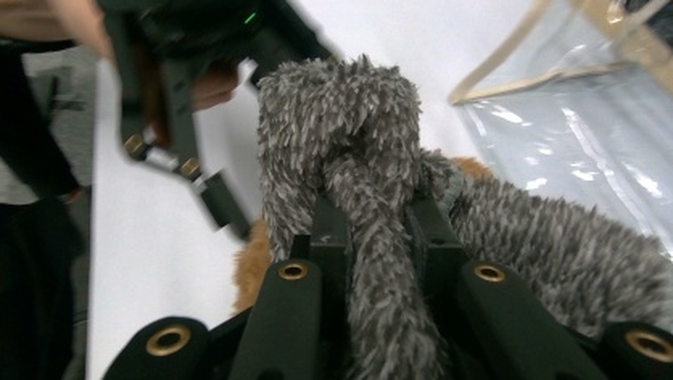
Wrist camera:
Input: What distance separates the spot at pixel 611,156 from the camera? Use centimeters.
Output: 29.0 centimeters or so.
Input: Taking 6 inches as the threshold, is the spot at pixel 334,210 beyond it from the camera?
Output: No.
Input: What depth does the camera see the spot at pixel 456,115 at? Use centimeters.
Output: Looks like 31.0 centimeters.
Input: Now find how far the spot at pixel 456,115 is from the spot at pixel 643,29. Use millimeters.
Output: Close to 245 millimeters.
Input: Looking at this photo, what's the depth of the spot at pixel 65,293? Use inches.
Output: Somewhere near 11.6 inches.
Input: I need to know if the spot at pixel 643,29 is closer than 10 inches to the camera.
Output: No.
